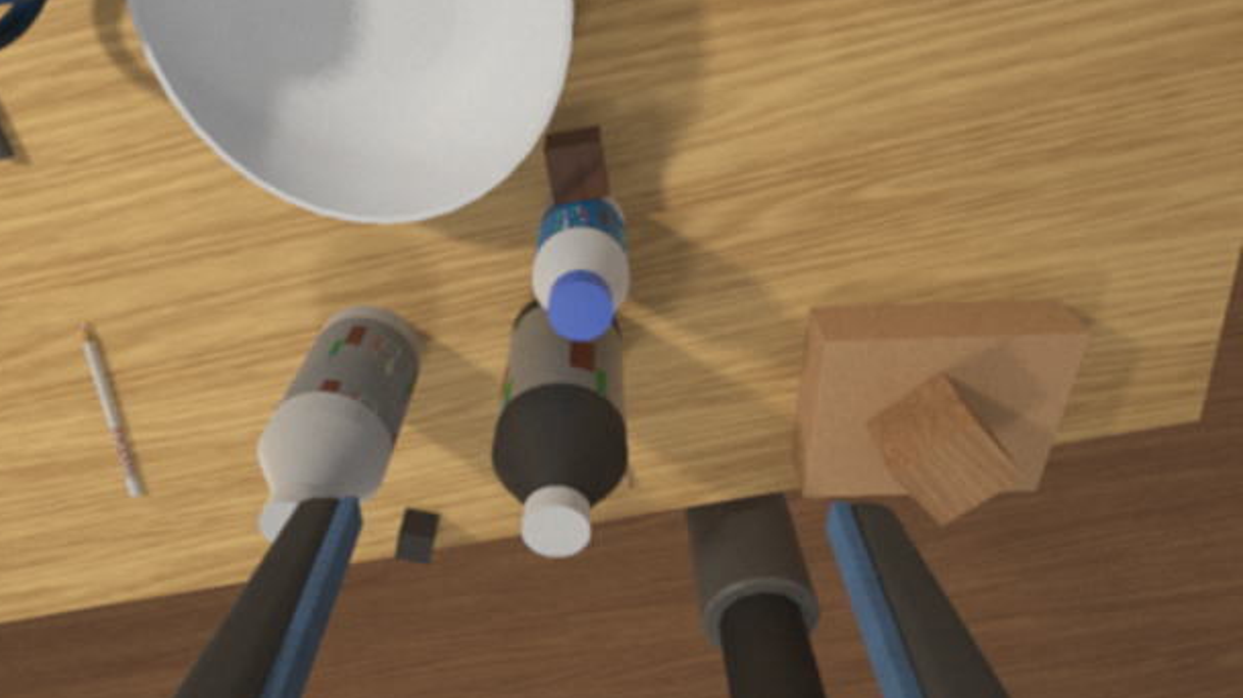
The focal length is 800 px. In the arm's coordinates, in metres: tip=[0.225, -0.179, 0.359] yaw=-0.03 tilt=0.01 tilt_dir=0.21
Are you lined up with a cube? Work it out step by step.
Cube: at (576, 166)
Where the gripper would land: (591, 55)
Offset right in the picture ≈ -0.008 m
Offset up in the picture ≈ -0.047 m
Picture right, in the arm's axes = (cos(yaw), sin(yaw)) = (cos(-0.03), sin(-0.03)) = (1.000, -0.030)
Picture up, in the arm's axes = (-sin(yaw), cos(yaw)) = (0.030, 1.000)
Move = offset right * picture right + offset up * picture up = -0.008 * (1.000, -0.030) + (-0.047) * (0.030, 1.000) = (-0.009, -0.047) m
Goal = tip + move = (0.225, -0.179) + (-0.009, -0.047) = (0.216, -0.226) m
Distance to move = sqrt((-0.009)^2 + (-0.047)^2) = 0.048 m
Lined up (within 0.02 m)? 0.048 >= 0.02, so no
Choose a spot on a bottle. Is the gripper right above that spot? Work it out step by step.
Bottle: at (580, 266)
Where the gripper would land: (591, 55)
Offset right in the picture ≈ -0.005 m
Offset up in the picture ≈ -0.074 m
Picture right, in the arm's axes = (cos(yaw), sin(yaw)) = (cos(-0.03), sin(-0.03)) = (1.000, -0.030)
Picture up, in the arm's axes = (-sin(yaw), cos(yaw)) = (0.030, 1.000)
Move = offset right * picture right + offset up * picture up = -0.005 * (1.000, -0.030) + (-0.074) * (0.030, 1.000) = (-0.007, -0.074) m
Goal = tip + move = (0.225, -0.179) + (-0.007, -0.074) = (0.218, -0.253) m
Distance to move = sqrt((-0.007)^2 + (-0.074)^2) = 0.074 m
Lined up (within 0.02 m)? 0.074 >= 0.02, so no
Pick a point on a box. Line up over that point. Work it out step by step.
Box: at (907, 350)
Where the gripper would land: (591, 55)
Offset right in the picture ≈ 0.176 m
Offset up in the picture ≈ -0.145 m
Picture right, in the arm's axes = (cos(yaw), sin(yaw)) = (cos(-0.03), sin(-0.03)) = (1.000, -0.030)
Picture up, in the arm's axes = (-sin(yaw), cos(yaw)) = (0.030, 1.000)
Move = offset right * picture right + offset up * picture up = 0.176 * (1.000, -0.030) + (-0.145) * (0.030, 1.000) = (0.172, -0.150) m
Goal = tip + move = (0.225, -0.179) + (0.172, -0.150) = (0.397, -0.329) m
Distance to move = sqrt(0.172^2 + (-0.150)^2) = 0.228 m
Lined up already (within 0.02 m)? 0.228 >= 0.02, so no
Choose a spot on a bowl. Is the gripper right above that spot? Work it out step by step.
Bowl: at (356, 45)
Where the gripper would land: (591, 55)
Offset right in the picture ≈ -0.116 m
Offset up in the picture ≈ 0.005 m
Picture right, in the arm's axes = (cos(yaw), sin(yaw)) = (cos(-0.03), sin(-0.03)) = (1.000, -0.030)
Picture up, in the arm's axes = (-sin(yaw), cos(yaw)) = (0.030, 1.000)
Move = offset right * picture right + offset up * picture up = -0.116 * (1.000, -0.030) + 0.005 * (0.030, 1.000) = (-0.116, 0.008) m
Goal = tip + move = (0.225, -0.179) + (-0.116, 0.008) = (0.109, -0.171) m
Distance to move = sqrt((-0.116)^2 + 0.008^2) = 0.116 m
Lined up (within 0.02 m)? 0.116 >= 0.02, so no
